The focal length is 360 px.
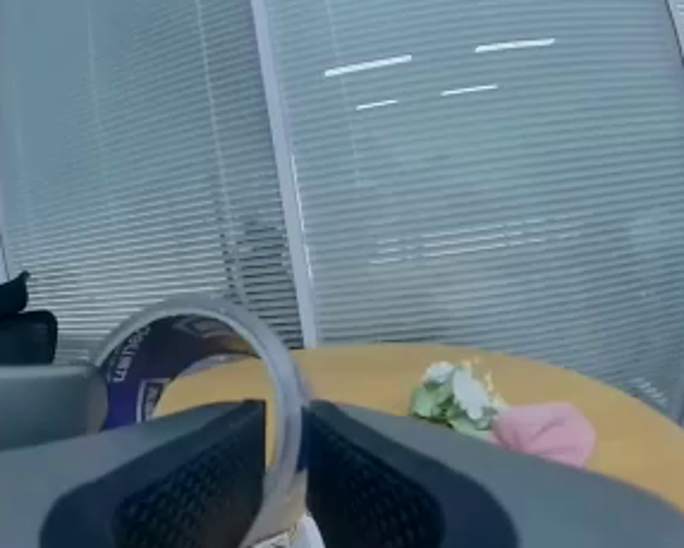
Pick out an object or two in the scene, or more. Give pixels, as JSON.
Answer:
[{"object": "tape", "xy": [283, 429]}]

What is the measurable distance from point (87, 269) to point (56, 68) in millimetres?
667

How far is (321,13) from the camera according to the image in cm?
73.4

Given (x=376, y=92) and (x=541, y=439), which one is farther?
(x=376, y=92)

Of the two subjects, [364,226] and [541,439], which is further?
[364,226]

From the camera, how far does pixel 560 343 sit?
872mm

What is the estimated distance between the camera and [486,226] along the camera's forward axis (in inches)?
32.44

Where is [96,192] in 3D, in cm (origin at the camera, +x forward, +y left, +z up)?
(89.4, 72.1, 22.9)

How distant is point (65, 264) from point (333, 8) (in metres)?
1.10

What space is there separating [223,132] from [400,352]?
2.235 ft

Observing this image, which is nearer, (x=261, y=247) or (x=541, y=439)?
(x=541, y=439)

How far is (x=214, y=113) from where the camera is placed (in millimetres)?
820

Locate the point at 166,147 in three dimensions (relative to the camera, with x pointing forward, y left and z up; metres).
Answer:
(0.850, 0.467, 0.336)

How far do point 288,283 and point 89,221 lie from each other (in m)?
0.65

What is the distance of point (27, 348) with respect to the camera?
0.80m

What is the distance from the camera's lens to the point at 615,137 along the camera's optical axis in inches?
29.41

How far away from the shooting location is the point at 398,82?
76.4cm

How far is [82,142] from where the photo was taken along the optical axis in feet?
2.82
